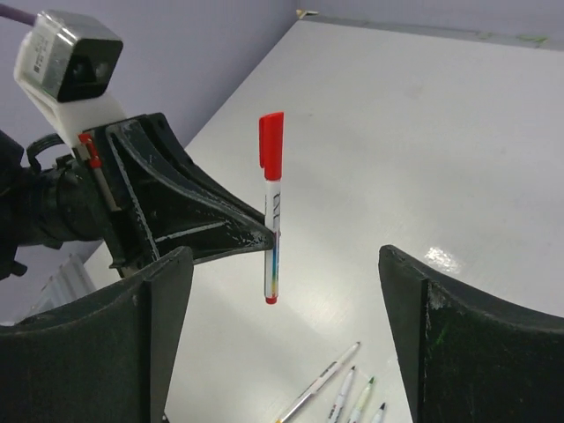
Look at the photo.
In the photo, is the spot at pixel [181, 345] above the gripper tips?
no
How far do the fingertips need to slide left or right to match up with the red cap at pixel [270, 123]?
0.3 inches to the left
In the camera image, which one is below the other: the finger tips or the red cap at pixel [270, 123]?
the finger tips
